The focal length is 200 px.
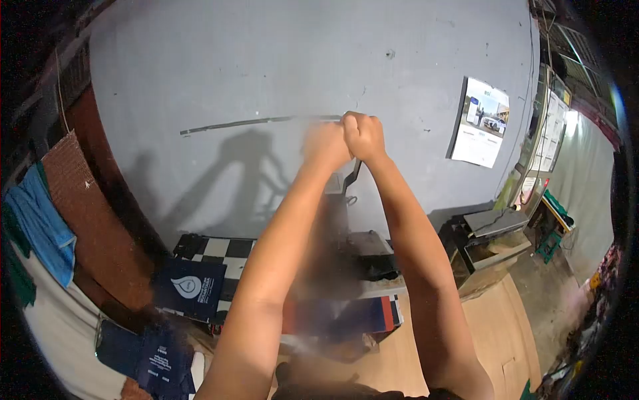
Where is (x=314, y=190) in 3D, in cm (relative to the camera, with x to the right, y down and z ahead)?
(-0.4, -1.4, 35.4)

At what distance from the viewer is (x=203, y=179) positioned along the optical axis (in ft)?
3.04

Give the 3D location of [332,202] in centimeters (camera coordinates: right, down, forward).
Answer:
(6.4, 1.4, 77.4)

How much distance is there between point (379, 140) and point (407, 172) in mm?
694

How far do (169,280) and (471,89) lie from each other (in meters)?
1.74

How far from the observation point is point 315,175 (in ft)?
1.16

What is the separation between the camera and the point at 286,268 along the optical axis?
0.31 m

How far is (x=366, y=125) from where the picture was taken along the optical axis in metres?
0.35

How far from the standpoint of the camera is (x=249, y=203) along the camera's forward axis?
98.8cm

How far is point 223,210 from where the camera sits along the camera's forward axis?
3.394 ft

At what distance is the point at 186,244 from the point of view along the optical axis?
40.81 inches

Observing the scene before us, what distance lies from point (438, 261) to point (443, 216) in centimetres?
116.4

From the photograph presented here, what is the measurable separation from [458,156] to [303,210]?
0.94 meters

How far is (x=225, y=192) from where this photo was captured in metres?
0.97

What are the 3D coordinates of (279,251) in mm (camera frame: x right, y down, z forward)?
(-57, 82, 306)

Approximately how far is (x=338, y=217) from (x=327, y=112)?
16.24 inches

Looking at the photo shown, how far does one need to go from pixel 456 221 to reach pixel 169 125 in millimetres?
1602

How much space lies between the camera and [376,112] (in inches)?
29.74
